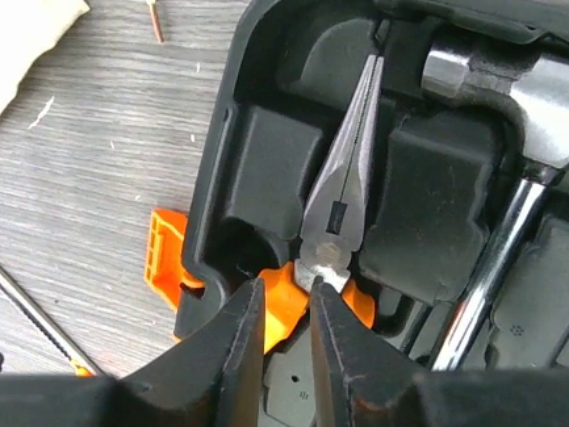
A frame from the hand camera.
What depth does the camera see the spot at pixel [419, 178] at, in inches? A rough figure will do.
6

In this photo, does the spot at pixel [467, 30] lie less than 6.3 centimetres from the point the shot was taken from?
No

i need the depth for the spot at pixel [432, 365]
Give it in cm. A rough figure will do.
17

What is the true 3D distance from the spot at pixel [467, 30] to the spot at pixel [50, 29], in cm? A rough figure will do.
15

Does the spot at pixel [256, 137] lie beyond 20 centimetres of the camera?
No

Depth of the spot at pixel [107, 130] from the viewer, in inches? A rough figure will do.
9

